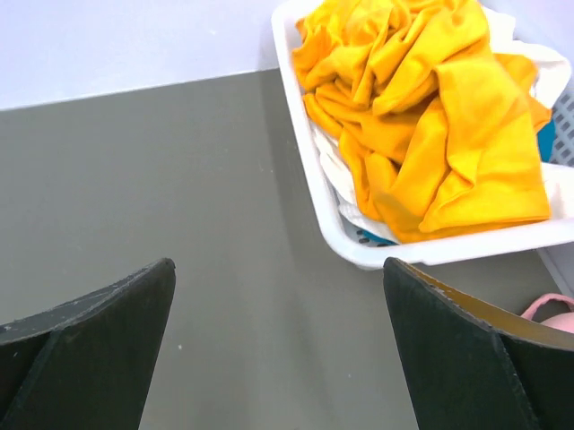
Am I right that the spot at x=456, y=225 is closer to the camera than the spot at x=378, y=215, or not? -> Yep.
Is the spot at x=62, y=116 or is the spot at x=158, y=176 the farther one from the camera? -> The spot at x=62, y=116.
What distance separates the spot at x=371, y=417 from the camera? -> 27.4 centimetres.
